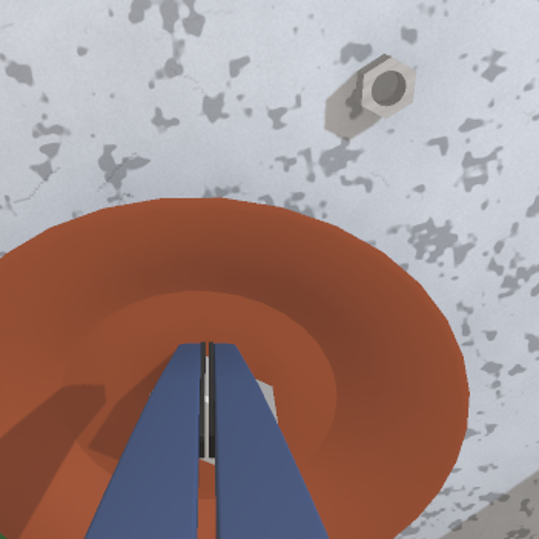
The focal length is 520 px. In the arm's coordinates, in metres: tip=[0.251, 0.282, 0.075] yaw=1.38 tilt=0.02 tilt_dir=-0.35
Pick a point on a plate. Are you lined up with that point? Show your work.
Plate: at (154, 286)
Going straight down, the gripper lands at: (207, 285)
Error right in the image ~ -0.016 m
Error up in the image ~ 0.000 m
Image right, in the arm's axes = (cos(yaw), sin(yaw)) = (cos(1.38), sin(1.38)) = (0.190, 0.982)
Image up, in the arm's axes = (-sin(yaw), cos(yaw)) = (-0.982, 0.190)
Move = error right * image right + error up * image up = -0.016 * (0.190, 0.982) + 0.000 * (-0.982, 0.190) = (-0.003, -0.016) m
Target = tip + move = (0.251, 0.282) + (-0.003, -0.016) = (0.248, 0.266) m
Distance to move = sqrt((-0.003)**2 + (-0.016)**2) = 0.016 m
Lined up (within 0.02 m)? 0.016 < 0.02, so yes
